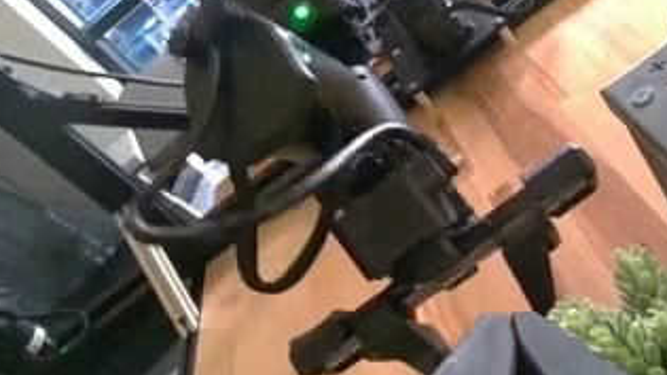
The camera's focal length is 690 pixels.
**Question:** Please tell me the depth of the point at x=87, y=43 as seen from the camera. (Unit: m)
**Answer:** 3.731

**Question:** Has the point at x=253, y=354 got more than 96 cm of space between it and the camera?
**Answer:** No

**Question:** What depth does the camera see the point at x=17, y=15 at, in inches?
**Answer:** 132.9

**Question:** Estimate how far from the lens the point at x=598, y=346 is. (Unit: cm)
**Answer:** 18.8

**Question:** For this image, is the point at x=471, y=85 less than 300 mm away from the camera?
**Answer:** No

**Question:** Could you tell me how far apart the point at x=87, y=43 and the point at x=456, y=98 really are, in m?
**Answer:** 3.388

